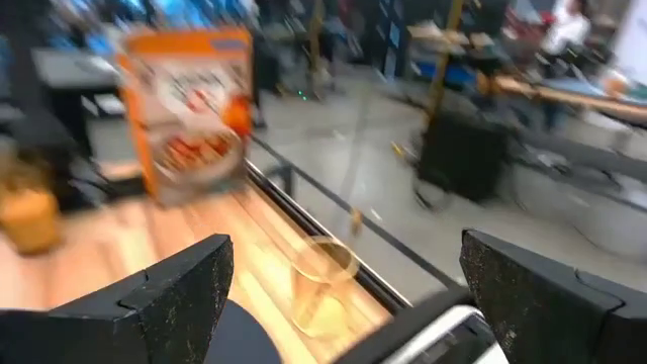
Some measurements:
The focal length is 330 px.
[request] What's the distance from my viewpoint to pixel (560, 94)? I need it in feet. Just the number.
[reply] 6.5
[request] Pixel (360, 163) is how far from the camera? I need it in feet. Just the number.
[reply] 9.6
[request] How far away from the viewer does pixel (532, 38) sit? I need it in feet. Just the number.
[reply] 8.4
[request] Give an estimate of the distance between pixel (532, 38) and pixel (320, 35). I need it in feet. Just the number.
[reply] 8.6
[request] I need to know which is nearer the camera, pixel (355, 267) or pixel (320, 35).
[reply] pixel (355, 267)
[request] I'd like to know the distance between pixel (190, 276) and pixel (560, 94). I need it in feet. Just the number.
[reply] 8.2
